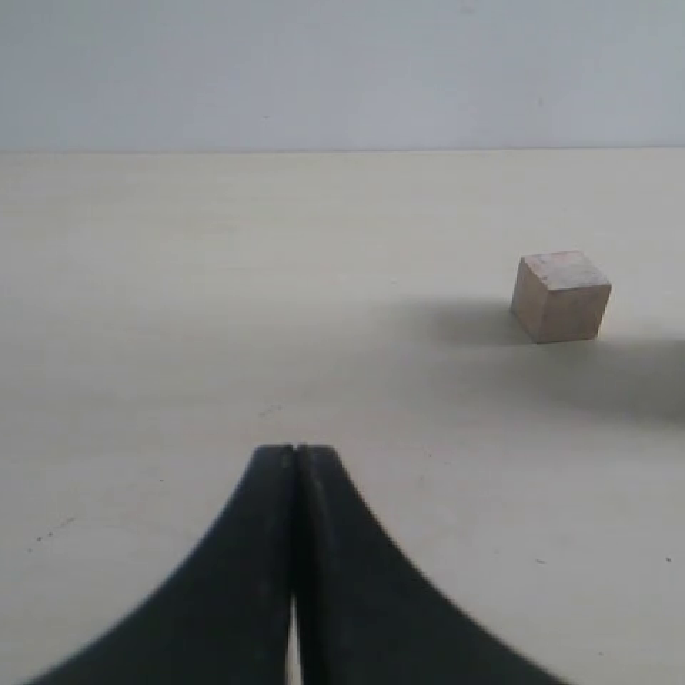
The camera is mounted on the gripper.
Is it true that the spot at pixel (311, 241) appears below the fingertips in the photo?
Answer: no
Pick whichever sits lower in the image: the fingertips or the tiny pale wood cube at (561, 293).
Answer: the fingertips
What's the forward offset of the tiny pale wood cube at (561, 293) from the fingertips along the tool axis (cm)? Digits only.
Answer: 28.6
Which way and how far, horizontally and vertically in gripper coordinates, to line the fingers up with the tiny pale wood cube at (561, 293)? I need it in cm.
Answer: right by 15.3 / down by 6.2
